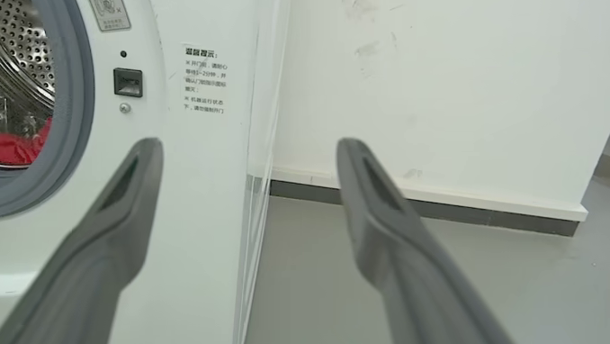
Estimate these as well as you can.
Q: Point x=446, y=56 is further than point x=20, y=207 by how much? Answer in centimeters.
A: Around 49.2 centimeters, I think.
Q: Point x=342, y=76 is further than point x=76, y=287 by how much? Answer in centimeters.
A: Around 84.1 centimeters, I think.
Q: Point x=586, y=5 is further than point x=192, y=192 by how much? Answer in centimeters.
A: Around 48.1 centimeters, I think.
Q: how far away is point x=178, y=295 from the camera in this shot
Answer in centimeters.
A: Approximately 40.9 centimeters.
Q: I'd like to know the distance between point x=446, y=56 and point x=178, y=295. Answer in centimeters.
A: That's roughly 69.8 centimeters.
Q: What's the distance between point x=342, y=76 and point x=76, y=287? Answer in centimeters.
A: roughly 87.5 centimeters
